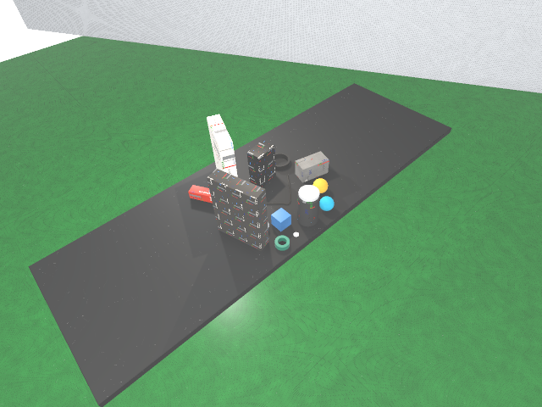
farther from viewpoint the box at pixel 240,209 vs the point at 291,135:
point at 291,135
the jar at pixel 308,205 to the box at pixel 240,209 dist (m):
0.25
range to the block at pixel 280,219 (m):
1.33
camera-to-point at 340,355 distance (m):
1.87
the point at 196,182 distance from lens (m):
1.55
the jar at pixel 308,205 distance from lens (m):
1.28
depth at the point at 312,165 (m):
1.49
